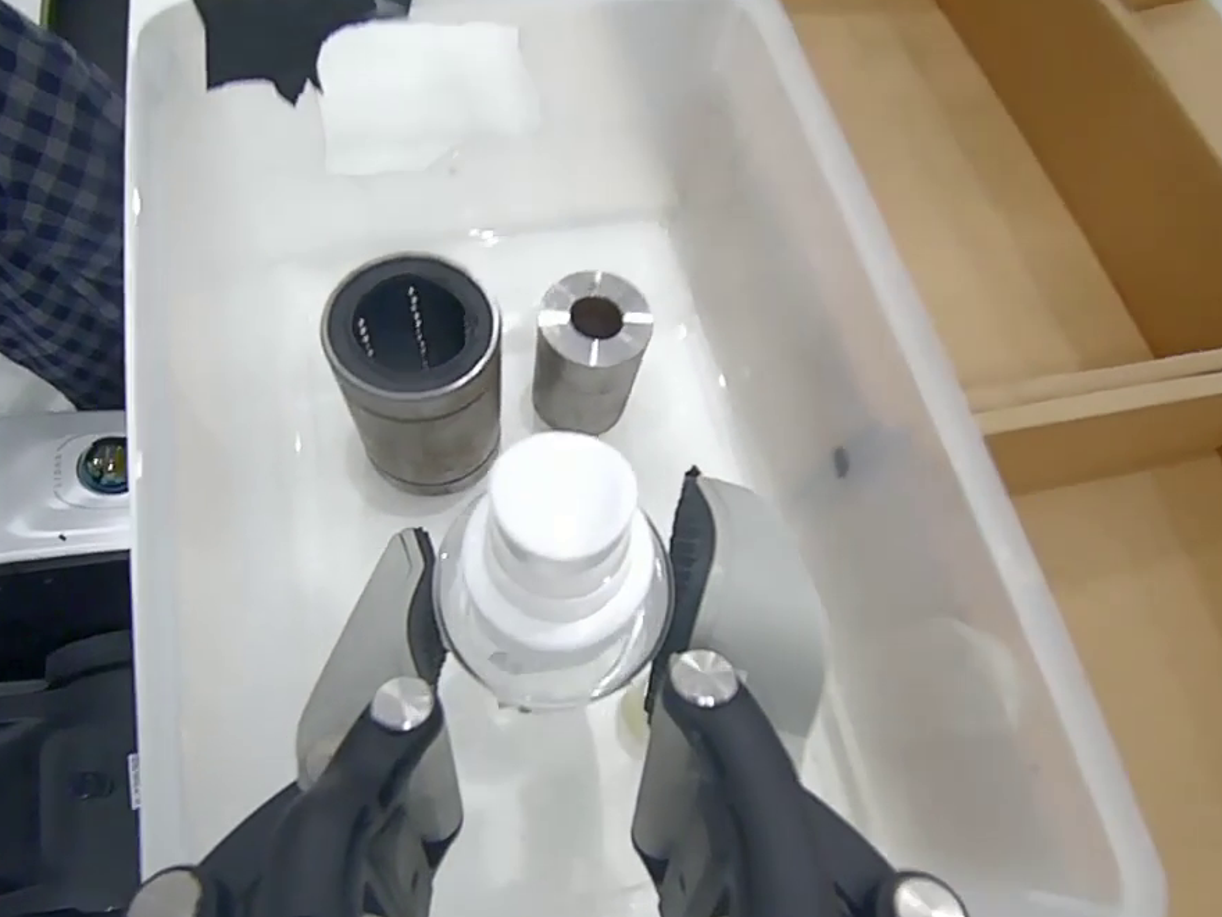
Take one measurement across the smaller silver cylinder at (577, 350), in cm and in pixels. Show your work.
Actual size ≈ 3.4 cm
Edges: (536, 344), (642, 360)
Apparent size = √((642 - 536)² + (360 - 344)²) = 107 px
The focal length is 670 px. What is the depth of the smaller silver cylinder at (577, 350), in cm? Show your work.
Distance from the camera = focal length × actual size / apparent size = 670 × 3.4 / 107 = 21.3 cm
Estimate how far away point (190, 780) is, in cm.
13.1
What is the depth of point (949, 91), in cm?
33.6
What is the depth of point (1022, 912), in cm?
14.5
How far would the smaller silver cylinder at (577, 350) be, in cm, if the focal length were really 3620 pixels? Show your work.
Distance from the camera = focal length × actual size / apparent size = 3620 × 3.4 / 107 = 115.0 cm
